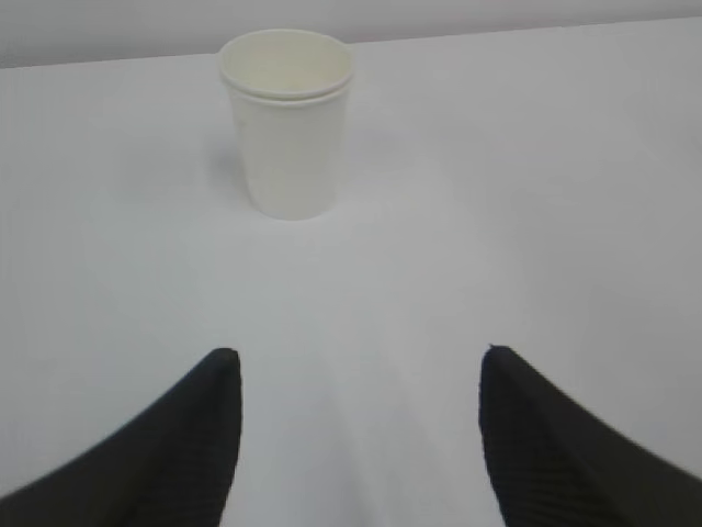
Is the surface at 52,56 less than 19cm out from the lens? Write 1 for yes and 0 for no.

0

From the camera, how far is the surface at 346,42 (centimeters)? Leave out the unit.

53.0

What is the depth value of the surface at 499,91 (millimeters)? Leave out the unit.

447

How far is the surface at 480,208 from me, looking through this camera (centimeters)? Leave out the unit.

33.1

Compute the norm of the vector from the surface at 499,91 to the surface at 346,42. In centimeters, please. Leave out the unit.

16.8

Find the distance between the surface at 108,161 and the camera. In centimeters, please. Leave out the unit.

34.5

